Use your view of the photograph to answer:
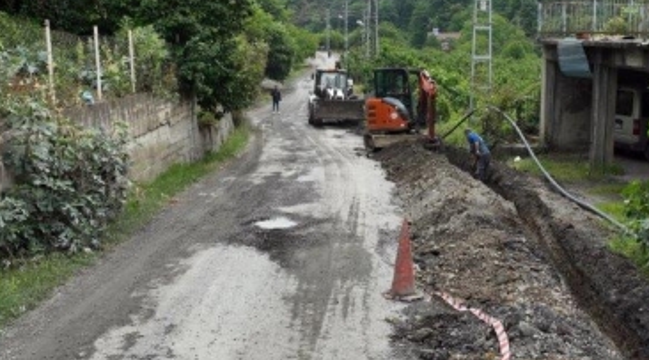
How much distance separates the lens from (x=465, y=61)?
148 feet

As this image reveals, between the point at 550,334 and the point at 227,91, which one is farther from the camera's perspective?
the point at 227,91

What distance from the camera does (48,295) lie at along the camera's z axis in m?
9.48

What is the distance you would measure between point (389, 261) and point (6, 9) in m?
13.5

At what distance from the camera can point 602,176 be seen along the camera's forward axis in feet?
61.7

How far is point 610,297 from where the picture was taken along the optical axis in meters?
9.15

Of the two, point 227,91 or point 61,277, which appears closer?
point 61,277

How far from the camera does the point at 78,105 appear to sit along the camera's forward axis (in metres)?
13.3

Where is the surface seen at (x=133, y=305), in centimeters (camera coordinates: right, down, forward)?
(-205, 137, 912)

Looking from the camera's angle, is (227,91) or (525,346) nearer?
(525,346)

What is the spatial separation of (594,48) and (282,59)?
48243 millimetres

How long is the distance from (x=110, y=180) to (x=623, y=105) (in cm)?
1525

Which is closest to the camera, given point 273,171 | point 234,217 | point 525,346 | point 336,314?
point 525,346

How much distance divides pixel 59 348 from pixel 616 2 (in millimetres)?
16368

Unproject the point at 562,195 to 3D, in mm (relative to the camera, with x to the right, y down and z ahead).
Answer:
(4725, 312, 15867)

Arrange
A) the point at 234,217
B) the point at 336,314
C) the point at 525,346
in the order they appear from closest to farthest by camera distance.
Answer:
the point at 525,346, the point at 336,314, the point at 234,217

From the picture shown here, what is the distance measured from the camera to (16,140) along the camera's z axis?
10.6 m

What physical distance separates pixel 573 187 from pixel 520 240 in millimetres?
6930

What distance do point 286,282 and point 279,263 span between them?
3.22ft

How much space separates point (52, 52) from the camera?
45.2ft

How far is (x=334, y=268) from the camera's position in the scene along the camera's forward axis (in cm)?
1060

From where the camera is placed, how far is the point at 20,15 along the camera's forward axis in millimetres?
20241

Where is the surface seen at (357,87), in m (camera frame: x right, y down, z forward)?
(2.19, -6.01, 53.84)
